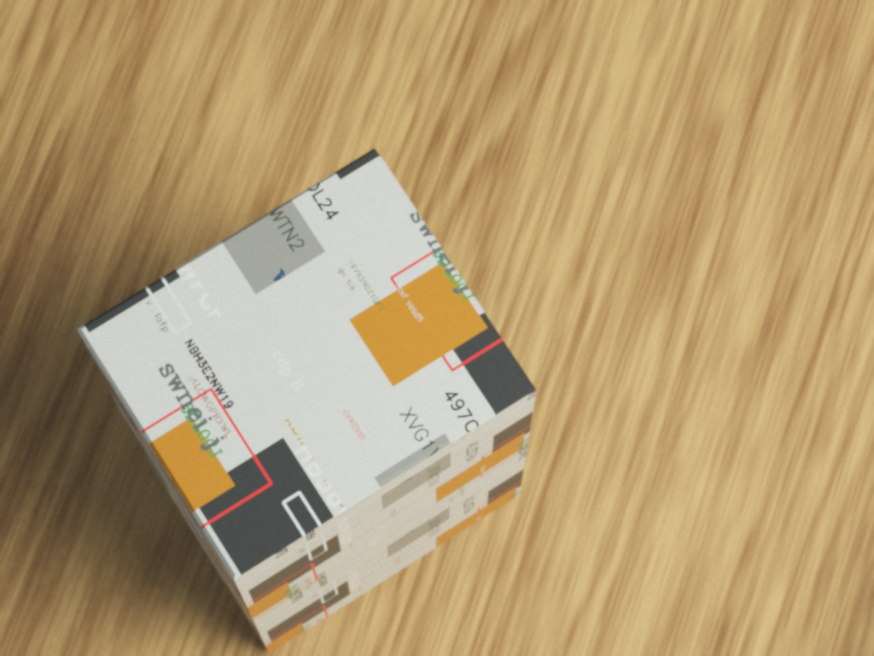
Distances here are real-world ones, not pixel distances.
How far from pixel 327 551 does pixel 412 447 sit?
44 mm

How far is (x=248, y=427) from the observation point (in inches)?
23.31

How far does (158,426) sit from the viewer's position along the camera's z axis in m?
0.592

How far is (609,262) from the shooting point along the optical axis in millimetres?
733

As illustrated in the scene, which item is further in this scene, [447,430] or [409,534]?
[409,534]

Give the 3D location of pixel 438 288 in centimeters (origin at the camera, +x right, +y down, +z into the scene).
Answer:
(0.0, -0.9, 60.0)

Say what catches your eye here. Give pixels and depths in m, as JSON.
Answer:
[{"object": "box", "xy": [319, 397], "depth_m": 0.594}]

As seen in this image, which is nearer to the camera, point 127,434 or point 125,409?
point 125,409

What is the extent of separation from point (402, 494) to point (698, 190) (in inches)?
6.63

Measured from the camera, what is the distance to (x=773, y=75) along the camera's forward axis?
0.746m

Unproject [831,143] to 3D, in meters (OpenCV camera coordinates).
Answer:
(0.111, -0.052, 0.741)

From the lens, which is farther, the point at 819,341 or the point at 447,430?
the point at 819,341

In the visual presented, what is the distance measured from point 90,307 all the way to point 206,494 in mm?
154

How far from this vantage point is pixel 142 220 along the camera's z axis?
73.6cm

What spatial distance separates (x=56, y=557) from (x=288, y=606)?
8.6cm

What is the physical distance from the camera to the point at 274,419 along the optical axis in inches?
23.33

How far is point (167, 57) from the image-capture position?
2.454 ft

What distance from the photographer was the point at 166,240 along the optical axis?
734 millimetres
